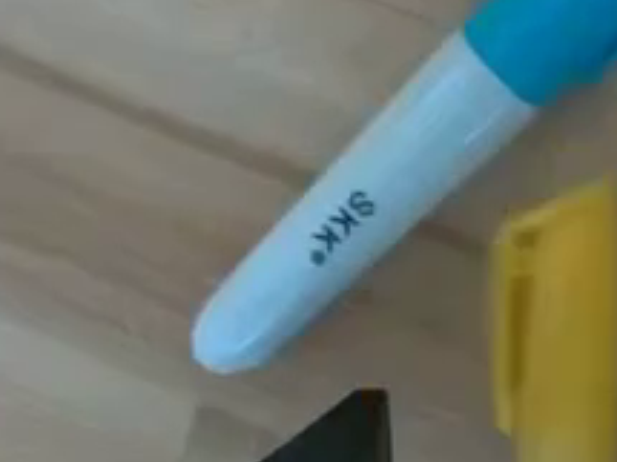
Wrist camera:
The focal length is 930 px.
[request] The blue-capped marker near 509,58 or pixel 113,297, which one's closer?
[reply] That would be the blue-capped marker near 509,58.
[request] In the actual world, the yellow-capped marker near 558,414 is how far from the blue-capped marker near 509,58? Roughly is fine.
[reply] They're about 0.04 m apart.
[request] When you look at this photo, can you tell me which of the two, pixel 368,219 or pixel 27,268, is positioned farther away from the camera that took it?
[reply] Farther: pixel 27,268
